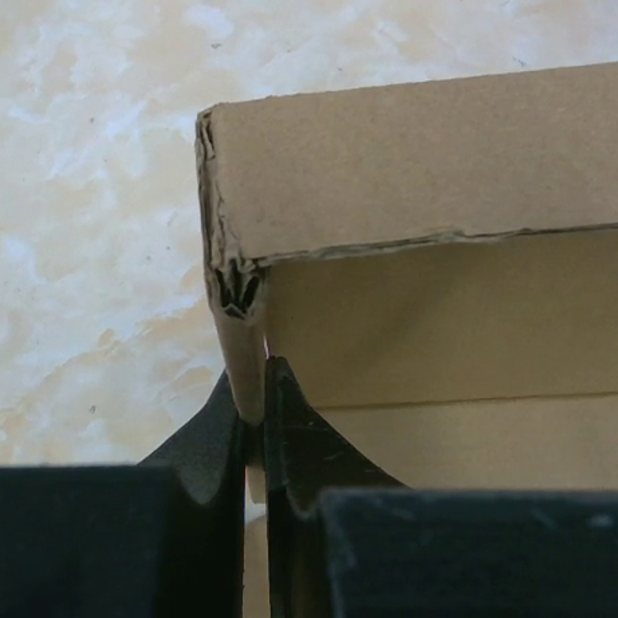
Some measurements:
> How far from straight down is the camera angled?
20 deg
